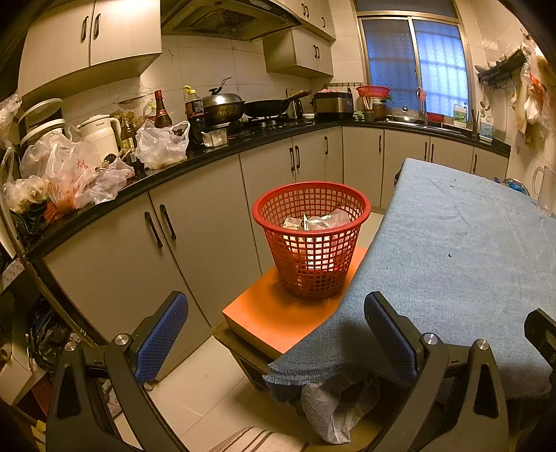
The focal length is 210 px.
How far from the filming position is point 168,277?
2.199 feet

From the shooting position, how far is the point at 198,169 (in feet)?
2.209

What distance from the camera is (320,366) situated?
0.189 metres

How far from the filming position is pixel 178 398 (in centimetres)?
64.4

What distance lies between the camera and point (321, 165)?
4.602ft

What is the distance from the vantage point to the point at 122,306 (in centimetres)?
53.5

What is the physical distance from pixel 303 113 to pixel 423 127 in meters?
1.078

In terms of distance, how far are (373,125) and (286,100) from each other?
74.9 centimetres

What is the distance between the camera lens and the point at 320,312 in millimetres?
384

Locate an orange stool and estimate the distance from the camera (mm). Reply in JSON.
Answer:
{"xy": [278, 318], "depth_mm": 384}

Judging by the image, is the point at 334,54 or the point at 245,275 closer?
the point at 245,275

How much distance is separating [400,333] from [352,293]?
0.128m

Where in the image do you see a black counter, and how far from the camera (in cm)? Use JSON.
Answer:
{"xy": [167, 170], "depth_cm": 57.5}

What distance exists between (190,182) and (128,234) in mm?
267

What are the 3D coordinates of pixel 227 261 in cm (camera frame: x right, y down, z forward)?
(-21.1, 13.1, 90.3)

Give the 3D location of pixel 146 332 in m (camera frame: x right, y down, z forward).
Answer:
(-0.054, 0.042, 0.070)

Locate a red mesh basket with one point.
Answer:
(310, 240)

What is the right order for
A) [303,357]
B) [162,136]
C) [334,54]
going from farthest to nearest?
[334,54] > [162,136] > [303,357]

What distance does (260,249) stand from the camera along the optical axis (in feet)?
3.513

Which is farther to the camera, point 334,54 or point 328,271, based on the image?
point 334,54
